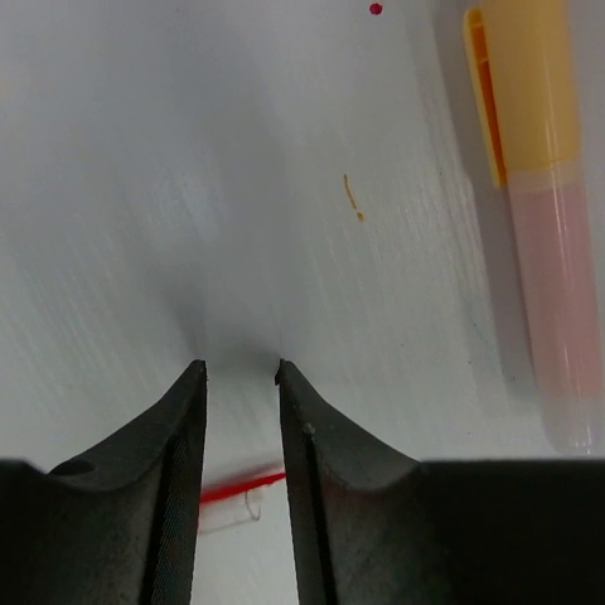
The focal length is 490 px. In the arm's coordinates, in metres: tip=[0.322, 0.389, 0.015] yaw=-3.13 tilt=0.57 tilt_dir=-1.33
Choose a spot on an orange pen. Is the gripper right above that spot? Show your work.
Orange pen: at (517, 38)
Going straight down, the gripper lands at: (243, 365)
Error right in the picture ≈ 0.062 m
Error up in the picture ≈ 0.086 m
Picture right, in the arm's axes = (cos(yaw), sin(yaw)) = (cos(-3.13), sin(-3.13)) = (-1.000, -0.012)
Picture up, in the arm's axes = (-sin(yaw), cos(yaw)) = (0.012, -1.000)
Move = error right × picture right + error up × picture up = 0.062 × (-1.000, -0.012) + 0.086 × (0.012, -1.000) = (-0.061, -0.087) m
New position = tip + move = (0.322, 0.389) + (-0.061, -0.087) = (0.261, 0.302) m
Distance to move = √((-0.061)² + (-0.087)²) = 0.106 m
Lined up (within 0.02 m)? 0.106 ≥ 0.02, so no
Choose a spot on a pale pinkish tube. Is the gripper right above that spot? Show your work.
Pale pinkish tube: at (547, 201)
Going straight down, the gripper lands at: (243, 365)
Error right in the picture ≈ 0.073 m
Error up in the picture ≈ 0.053 m
Picture right, in the arm's axes = (cos(yaw), sin(yaw)) = (cos(-3.13), sin(-3.13)) = (-1.000, -0.012)
Picture up, in the arm's axes = (-sin(yaw), cos(yaw)) = (0.012, -1.000)
Move = error right × picture right + error up × picture up = 0.073 × (-1.000, -0.012) + 0.053 × (0.012, -1.000) = (-0.072, -0.054) m
New position = tip + move = (0.322, 0.389) + (-0.072, -0.054) = (0.250, 0.335) m
Distance to move = √((-0.072)² + (-0.054)²) = 0.090 m
Lined up (within 0.02 m)? 0.090 ≥ 0.02, so no
